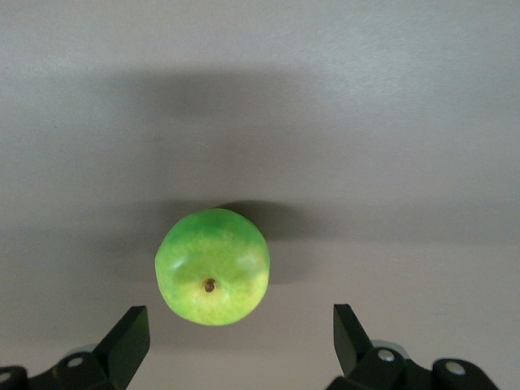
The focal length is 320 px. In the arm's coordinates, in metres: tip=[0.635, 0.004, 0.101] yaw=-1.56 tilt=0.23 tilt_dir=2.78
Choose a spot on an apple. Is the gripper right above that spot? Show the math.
Apple: pixel (212, 259)
Where the gripper would land: (250, 266)
Offset right in the picture ≈ -0.023 m
Offset up in the picture ≈ 0.007 m
Picture right, in the arm's axes = (cos(yaw), sin(yaw)) = (cos(-1.56), sin(-1.56)) = (0.011, -1.000)
Picture up, in the arm's axes = (-sin(yaw), cos(yaw)) = (1.000, 0.011)
Move = offset right × picture right + offset up × picture up = -0.023 × (0.011, -1.000) + 0.007 × (1.000, 0.011) = (0.007, 0.023) m
Target = tip + move = (0.635, 0.004) + (0.007, 0.023) = (0.642, 0.027) m
Distance to move = √(0.007² + 0.023²) = 0.024 m
Lined up (within 0.02 m)? 0.024 ≥ 0.02, so no
